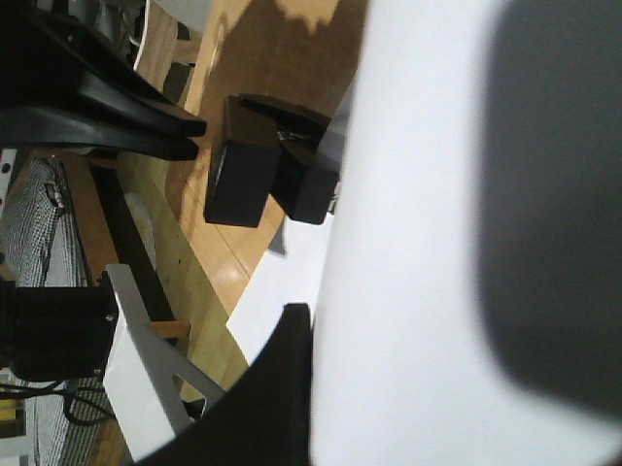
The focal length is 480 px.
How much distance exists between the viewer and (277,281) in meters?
0.266

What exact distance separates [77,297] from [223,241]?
0.685ft

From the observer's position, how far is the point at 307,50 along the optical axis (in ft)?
0.956

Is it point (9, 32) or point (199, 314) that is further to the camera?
point (199, 314)

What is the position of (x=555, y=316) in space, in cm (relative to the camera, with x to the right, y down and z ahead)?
(2.4, 1.0, 4.8)

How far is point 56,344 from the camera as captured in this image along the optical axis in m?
0.451

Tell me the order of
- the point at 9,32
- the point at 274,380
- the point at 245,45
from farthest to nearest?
the point at 245,45
the point at 9,32
the point at 274,380

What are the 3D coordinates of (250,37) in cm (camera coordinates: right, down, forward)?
(-4.6, -13.2, 35.7)

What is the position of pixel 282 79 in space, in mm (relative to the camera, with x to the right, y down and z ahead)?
(-19, -89, 312)

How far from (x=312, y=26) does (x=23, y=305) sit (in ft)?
1.202

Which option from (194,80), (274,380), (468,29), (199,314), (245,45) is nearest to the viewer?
(468,29)

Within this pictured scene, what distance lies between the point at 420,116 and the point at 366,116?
1.3 cm

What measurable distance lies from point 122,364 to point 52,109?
36.0 centimetres

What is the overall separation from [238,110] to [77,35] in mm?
71

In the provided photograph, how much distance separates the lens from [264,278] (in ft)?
0.902

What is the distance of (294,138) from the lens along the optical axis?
245 millimetres

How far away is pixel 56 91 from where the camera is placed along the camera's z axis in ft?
0.546

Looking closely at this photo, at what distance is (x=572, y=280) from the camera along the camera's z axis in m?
0.046

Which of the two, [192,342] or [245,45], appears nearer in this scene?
[245,45]

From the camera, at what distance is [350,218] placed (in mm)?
71

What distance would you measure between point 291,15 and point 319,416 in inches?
11.43

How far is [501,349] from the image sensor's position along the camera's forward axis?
0.050 m
